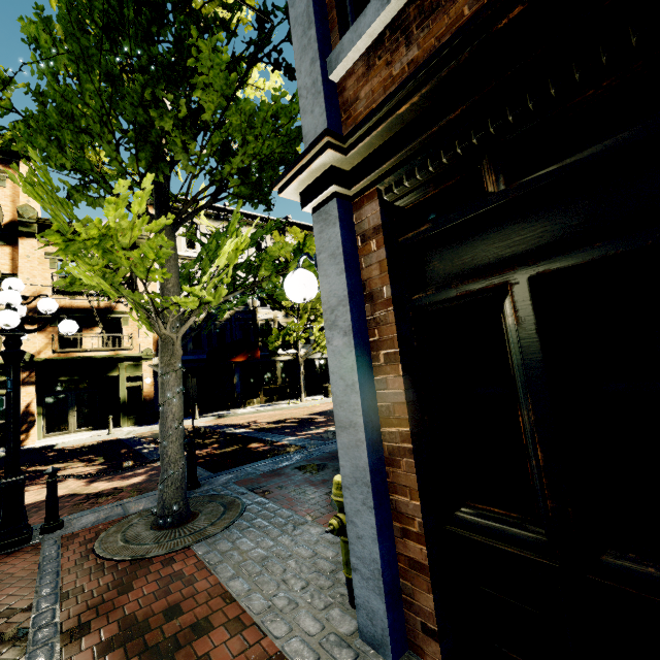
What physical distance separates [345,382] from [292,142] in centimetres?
450

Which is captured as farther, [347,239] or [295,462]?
[295,462]

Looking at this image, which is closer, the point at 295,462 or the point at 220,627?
the point at 220,627

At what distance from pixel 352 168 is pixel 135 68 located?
3.82 meters

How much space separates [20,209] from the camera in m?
15.9

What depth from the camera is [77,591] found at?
3.25m

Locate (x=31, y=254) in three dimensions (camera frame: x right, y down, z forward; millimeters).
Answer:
(-14814, -3761, 16375)

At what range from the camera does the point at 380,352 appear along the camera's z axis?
2.29 m

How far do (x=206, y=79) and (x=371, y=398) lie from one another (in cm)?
407

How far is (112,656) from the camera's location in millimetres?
2381

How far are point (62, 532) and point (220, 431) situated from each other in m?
9.01

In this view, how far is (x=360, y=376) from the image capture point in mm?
2258

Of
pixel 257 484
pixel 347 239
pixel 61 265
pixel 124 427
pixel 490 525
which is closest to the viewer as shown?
pixel 490 525

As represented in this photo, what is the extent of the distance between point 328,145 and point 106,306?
20189 millimetres

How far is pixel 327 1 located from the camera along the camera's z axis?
2.70 m

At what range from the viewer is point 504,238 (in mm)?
1838

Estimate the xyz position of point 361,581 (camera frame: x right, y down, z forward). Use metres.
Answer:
(0.21, 1.70, 2.23)

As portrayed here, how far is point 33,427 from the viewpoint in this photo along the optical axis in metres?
15.3

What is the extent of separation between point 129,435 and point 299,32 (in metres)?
17.4

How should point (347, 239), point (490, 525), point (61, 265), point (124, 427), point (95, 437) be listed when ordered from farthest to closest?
point (124, 427) > point (95, 437) > point (61, 265) > point (347, 239) > point (490, 525)

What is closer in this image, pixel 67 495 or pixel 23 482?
pixel 23 482

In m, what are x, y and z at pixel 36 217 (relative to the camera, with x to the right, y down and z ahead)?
(-14.57, -5.61, 16.39)

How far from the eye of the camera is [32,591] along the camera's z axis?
11.0ft
